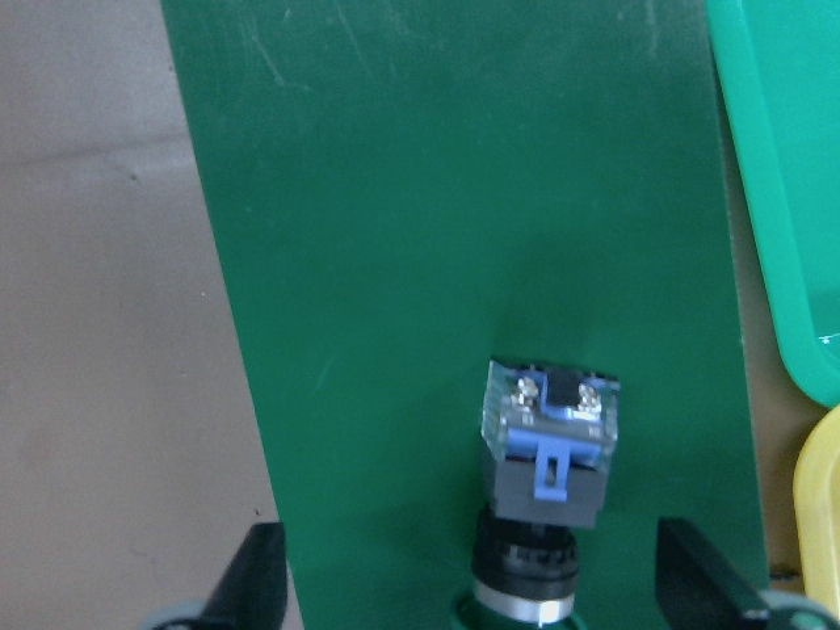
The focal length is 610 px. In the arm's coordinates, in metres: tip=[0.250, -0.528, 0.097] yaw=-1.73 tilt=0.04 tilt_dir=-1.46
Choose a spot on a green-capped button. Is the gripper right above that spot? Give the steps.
Green-capped button: pixel (547, 446)
Spot straight below the gripper: (459, 502)
Error right in the image ≈ 0.022 m
Error up in the image ≈ 0.024 m
Image right, in the arm's axes = (cos(yaw), sin(yaw)) = (cos(-1.73), sin(-1.73)) = (-0.159, -0.987)
Image up, in the arm's axes = (-sin(yaw), cos(yaw)) = (0.987, -0.159)
Move = error right × image right + error up × image up = 0.022 × (-0.159, -0.987) + 0.024 × (0.987, -0.159) = (0.020, -0.026) m
New position = tip + move = (0.250, -0.528) + (0.020, -0.026) = (0.270, -0.554) m
Length of the move = √(0.020² + (-0.026)²) = 0.033 m
Lined up (within 0.02 m)? 0.033 ≥ 0.02, so no
